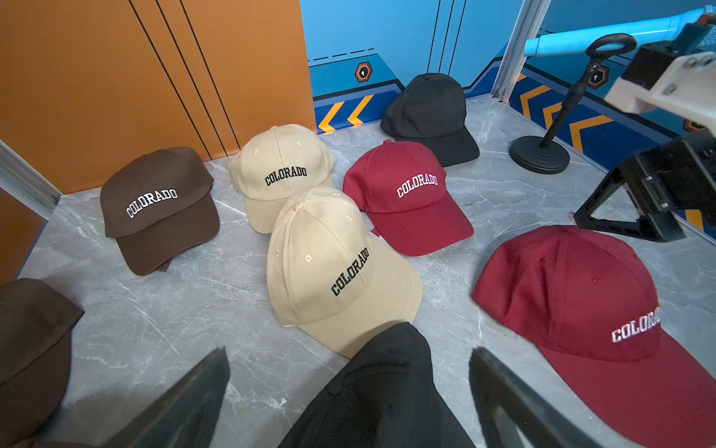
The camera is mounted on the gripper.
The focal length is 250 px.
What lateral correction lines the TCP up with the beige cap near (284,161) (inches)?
My estimate is 4.8 in left.

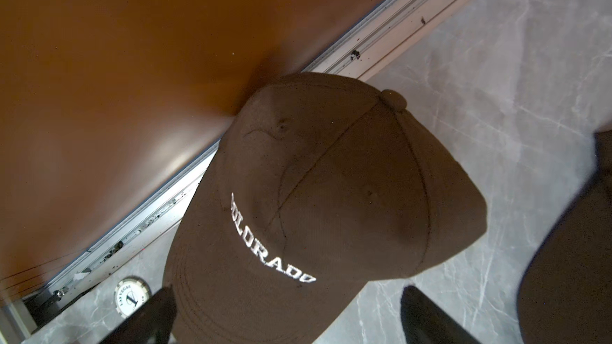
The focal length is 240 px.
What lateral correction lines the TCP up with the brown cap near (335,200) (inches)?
My estimate is 0.9 in right.

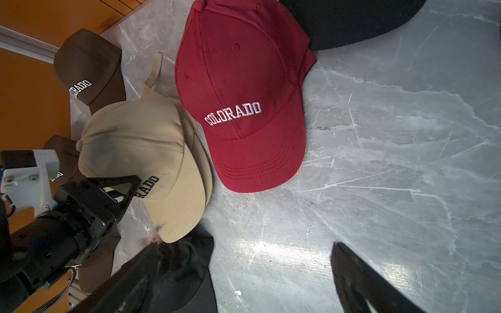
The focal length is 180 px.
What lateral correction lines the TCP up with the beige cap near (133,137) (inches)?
My estimate is 7.5 in left.

